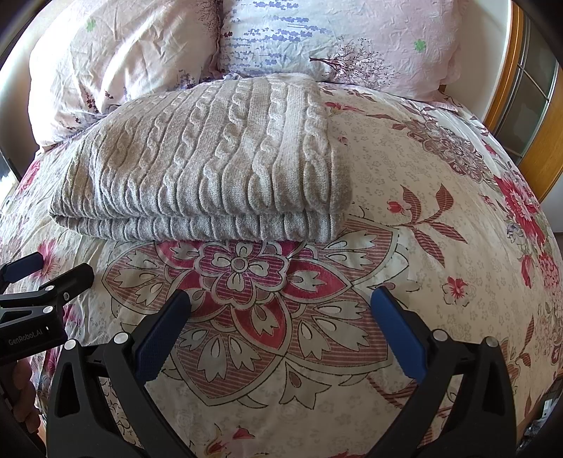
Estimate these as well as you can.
Pixel column 441, row 199 — depth? Roughly is fine. Don't use digits. one hundred fifty-two millimetres
Camera-to-pixel column 118, row 255 range? Roughly is fine. Don't use digits. one hundred nineteen millimetres
Who's farther from the camera here, pixel column 141, row 235 or pixel column 148, row 65? pixel column 148, row 65
what depth is pixel column 372, row 161 at
Roughly is fine. Don't use digits. one hundred seventy-six millimetres
Pixel column 136, row 76 is how far from the camera? Roughly is fine. Don't use digits. two hundred twenty millimetres
Pixel column 136, row 210 and pixel column 148, row 65: distance? Roughly is fine. Don't use digits. two hundred eighty-four millimetres
